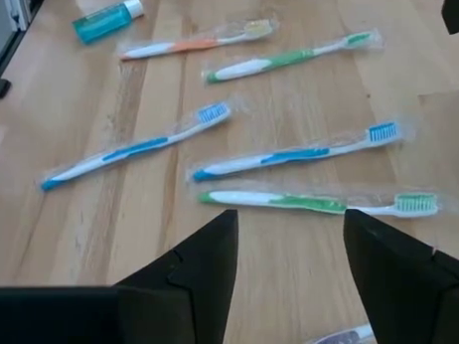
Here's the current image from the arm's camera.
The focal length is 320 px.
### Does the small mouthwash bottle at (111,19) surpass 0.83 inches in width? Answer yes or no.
Yes

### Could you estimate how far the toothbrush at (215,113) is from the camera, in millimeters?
About 304 millimeters.

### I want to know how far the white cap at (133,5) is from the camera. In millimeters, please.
417 millimeters from the camera.

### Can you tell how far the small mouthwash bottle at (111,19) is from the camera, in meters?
Around 0.407 meters.

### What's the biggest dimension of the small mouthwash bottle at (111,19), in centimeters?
I'd put the small mouthwash bottle at (111,19) at 8.9 centimeters.

